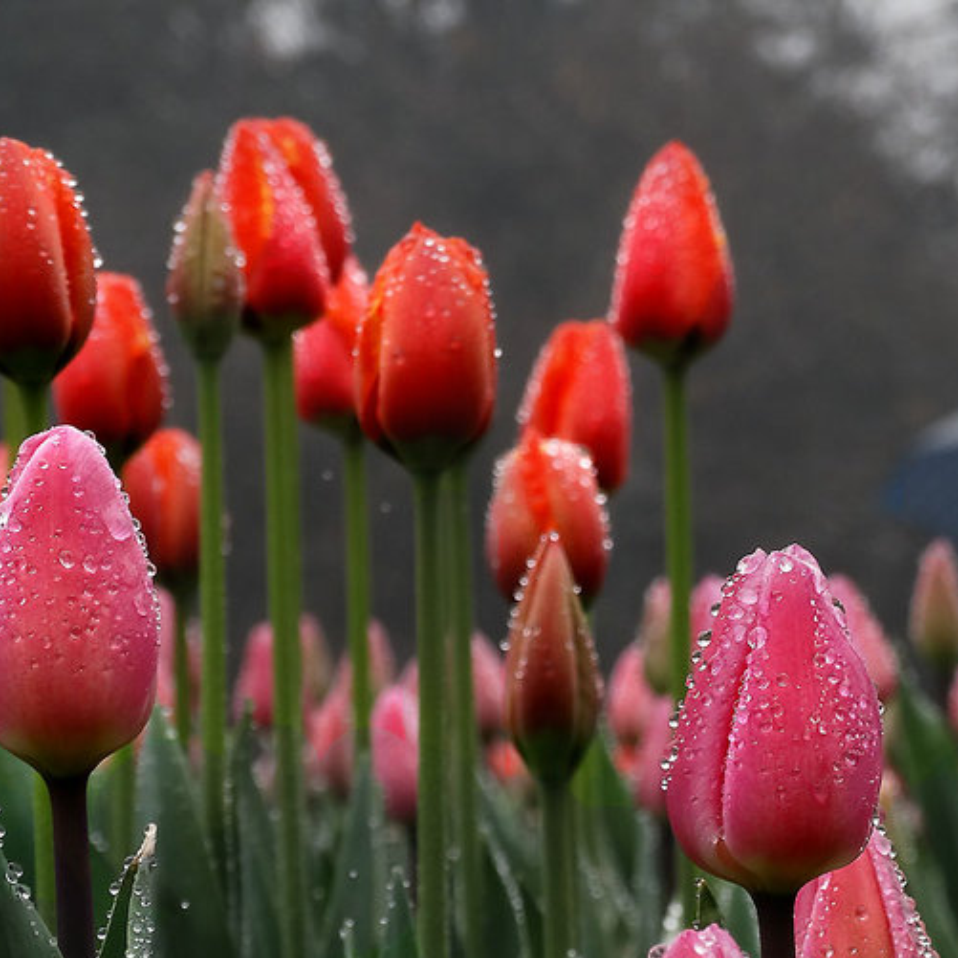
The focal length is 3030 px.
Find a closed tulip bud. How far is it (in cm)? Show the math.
Position in the image: (64, 610)
Endpoints: (64, 427), (64, 775)
Size in pixels = 775 - 427 = 348 px
Real size ≈ 6.5 cm
Depth = focal length * real size / size in pixels = 3030 * 6.5 / 348 = 56.6 cm
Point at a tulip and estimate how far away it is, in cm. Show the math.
Position in the image: (20, 261)
Endpoints: (2, 140), (37, 387)
Size in pixels = sqrt((37 - 2)^2 + (387 - 140)^2) = 249 px
Real size ≈ 5.8 cm
Depth = focal length * real size / size in pixels = 3030 * 5.8 / 249 = 70.6 cm
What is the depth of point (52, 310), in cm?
70.6
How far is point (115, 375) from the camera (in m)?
0.822
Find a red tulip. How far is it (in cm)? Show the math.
Position in the image: (777, 733)
Endpoints: (769, 890), (784, 549)
Size in pixels = sqrt((784 - 769)^2 + (890 - 549)^2) = 341 px
Real size ≈ 6.5 cm
Depth = focal length * real size / size in pixels = 3030 * 6.5 / 341 = 57.8 cm
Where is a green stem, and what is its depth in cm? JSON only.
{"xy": [285, 649], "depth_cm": 87.1}
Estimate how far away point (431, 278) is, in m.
0.760
